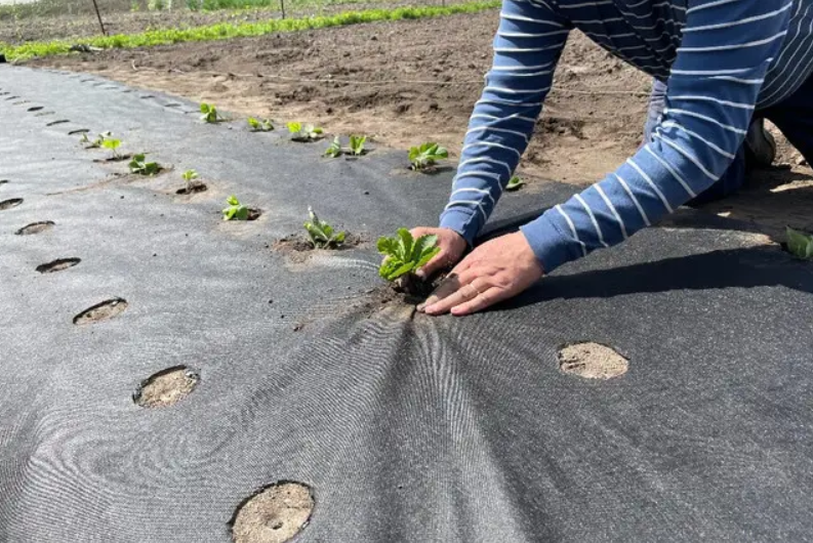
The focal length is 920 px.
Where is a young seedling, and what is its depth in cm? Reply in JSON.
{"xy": [406, 258], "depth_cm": 142.1}
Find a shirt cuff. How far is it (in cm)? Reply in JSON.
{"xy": [551, 242], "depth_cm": 132.1}
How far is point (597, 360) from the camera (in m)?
1.276
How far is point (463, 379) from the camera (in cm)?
124.9
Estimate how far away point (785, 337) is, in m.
1.257
